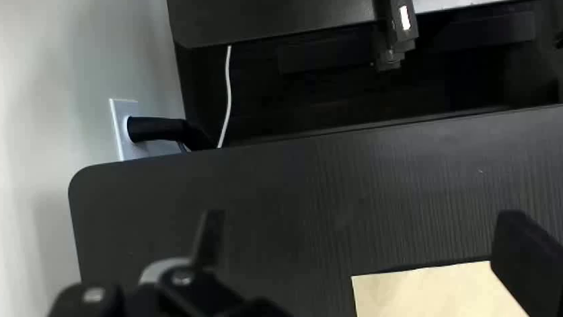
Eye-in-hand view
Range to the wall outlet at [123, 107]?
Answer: 752 millimetres.
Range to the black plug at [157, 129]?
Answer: 805 millimetres.
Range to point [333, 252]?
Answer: 452 millimetres.
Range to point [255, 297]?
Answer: 459 millimetres.
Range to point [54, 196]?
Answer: 566 millimetres.
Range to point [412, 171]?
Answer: 441 millimetres.
